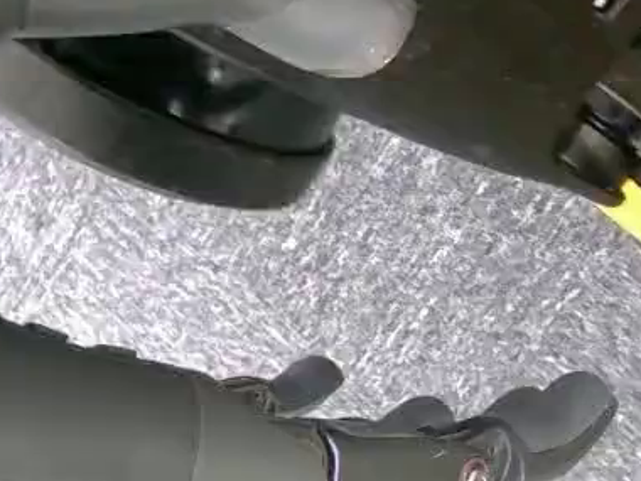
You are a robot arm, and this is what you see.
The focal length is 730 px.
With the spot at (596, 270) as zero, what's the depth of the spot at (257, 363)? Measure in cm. roughly 11 cm
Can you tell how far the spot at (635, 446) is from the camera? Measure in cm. roughly 44 cm
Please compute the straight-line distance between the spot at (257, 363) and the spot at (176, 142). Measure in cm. roughly 43 cm
